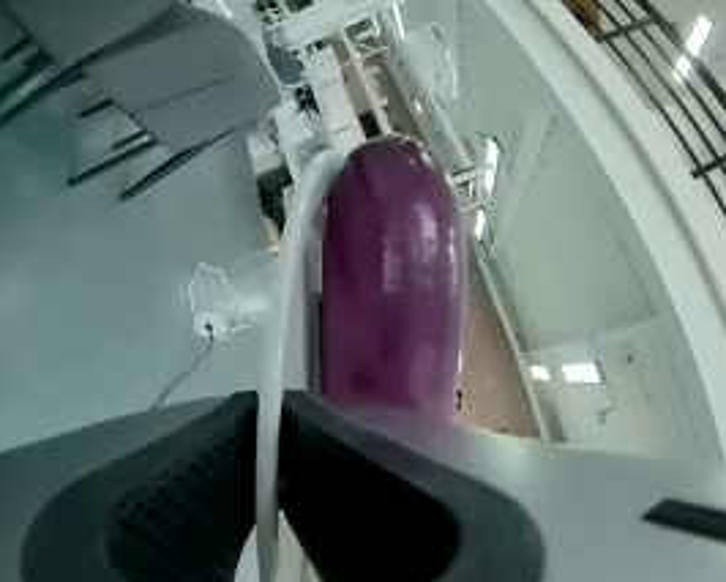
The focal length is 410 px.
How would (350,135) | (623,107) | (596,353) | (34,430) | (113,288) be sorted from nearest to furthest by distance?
1. (34,430)
2. (113,288)
3. (623,107)
4. (350,135)
5. (596,353)

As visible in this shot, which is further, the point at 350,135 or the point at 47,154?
the point at 350,135

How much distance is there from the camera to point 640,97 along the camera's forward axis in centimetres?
299.0

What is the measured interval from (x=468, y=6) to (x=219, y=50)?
435.5 cm

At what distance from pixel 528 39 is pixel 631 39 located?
92.5 cm

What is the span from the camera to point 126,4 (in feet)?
1.808

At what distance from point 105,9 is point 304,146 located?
2.985 metres

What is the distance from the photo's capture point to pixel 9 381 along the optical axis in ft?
2.662

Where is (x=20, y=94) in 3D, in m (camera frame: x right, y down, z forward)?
(-1.101, -0.604, 0.937)

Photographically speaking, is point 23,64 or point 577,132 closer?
point 23,64

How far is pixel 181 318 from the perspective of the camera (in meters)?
1.668

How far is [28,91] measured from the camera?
0.962m

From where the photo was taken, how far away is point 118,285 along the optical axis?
51.95 inches

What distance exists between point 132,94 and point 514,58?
11.229ft

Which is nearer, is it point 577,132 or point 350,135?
point 577,132

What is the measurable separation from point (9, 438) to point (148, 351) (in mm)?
651

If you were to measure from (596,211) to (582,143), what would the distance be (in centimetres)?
98.3

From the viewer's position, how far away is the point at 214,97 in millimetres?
877

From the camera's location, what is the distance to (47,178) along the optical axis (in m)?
1.042

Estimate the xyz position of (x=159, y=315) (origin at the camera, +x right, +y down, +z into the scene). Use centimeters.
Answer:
(-78.9, 12.3, 151.9)

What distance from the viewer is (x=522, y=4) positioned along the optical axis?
9.620ft

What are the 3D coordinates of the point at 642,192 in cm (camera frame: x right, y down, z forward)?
(187.7, -55.6, 256.5)

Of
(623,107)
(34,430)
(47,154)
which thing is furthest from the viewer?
(623,107)
